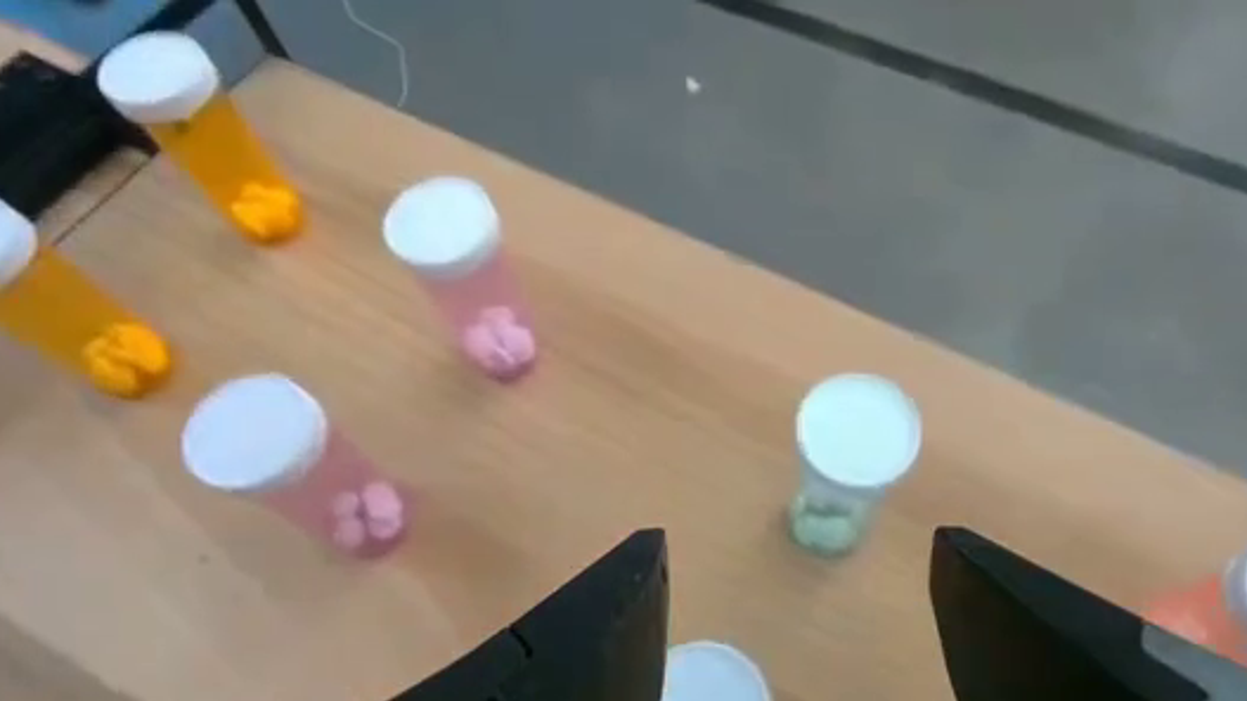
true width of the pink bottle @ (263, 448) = 24mm
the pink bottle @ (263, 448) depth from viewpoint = 156mm
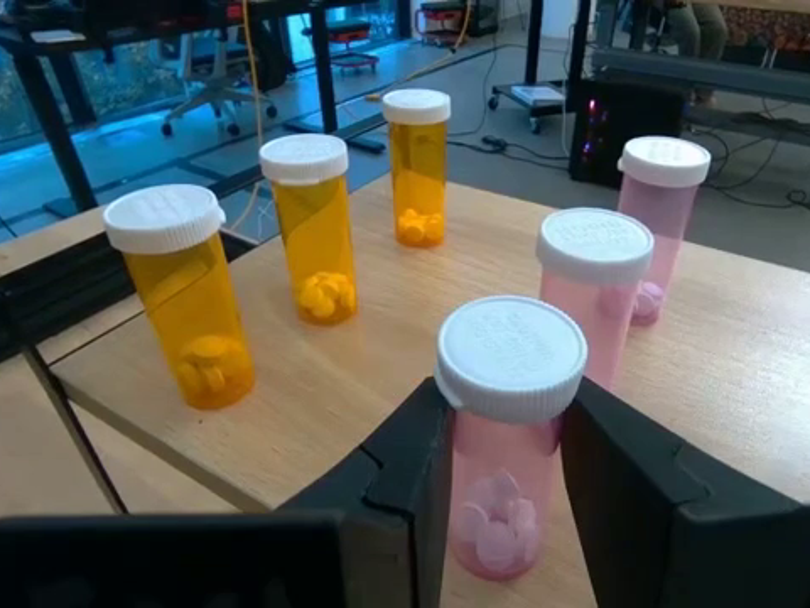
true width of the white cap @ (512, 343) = 24mm
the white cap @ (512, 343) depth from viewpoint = 89mm
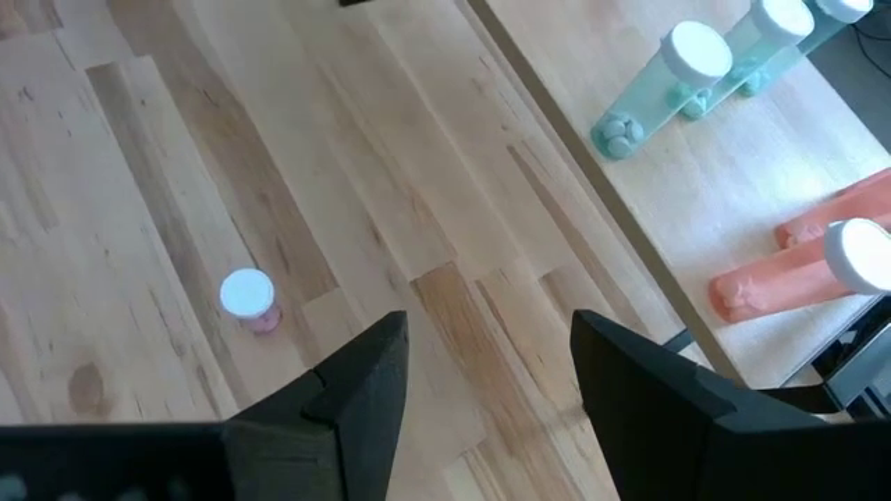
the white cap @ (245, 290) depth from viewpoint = 239mm
